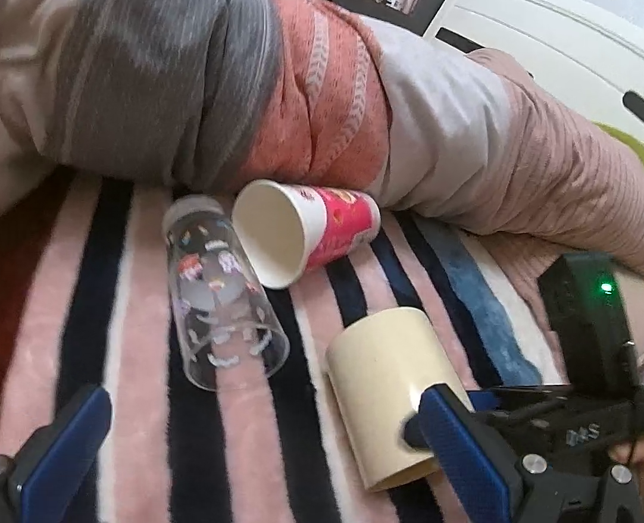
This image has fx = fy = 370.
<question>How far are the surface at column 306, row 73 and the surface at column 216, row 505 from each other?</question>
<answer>approximately 31.0 centimetres</answer>
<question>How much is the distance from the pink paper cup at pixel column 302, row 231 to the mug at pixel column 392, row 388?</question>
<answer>approximately 12.0 centimetres</answer>
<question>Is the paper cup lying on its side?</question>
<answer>Yes, it is.</answer>
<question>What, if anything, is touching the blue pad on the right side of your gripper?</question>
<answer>The right pad is up against the cream-coloured mug.</answer>
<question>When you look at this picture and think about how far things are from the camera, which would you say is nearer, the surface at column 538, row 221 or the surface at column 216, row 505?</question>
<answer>the surface at column 216, row 505</answer>
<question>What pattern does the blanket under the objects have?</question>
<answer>Multicoloured stripes</answer>
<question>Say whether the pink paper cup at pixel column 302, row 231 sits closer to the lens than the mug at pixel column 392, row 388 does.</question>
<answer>no</answer>
